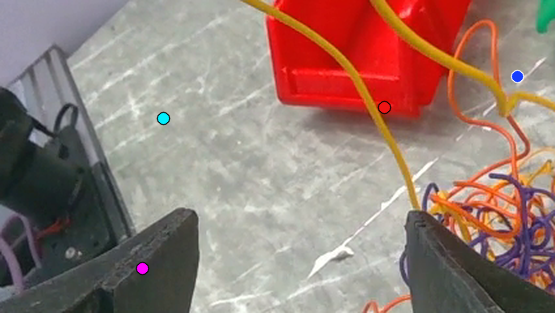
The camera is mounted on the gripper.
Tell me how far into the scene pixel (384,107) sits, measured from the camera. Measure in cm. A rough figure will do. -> 38 centimeters.
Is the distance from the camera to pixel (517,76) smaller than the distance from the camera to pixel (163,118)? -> Yes.
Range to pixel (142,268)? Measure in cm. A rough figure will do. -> 10 centimeters.
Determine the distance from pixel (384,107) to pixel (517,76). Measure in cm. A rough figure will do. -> 9 centimeters.
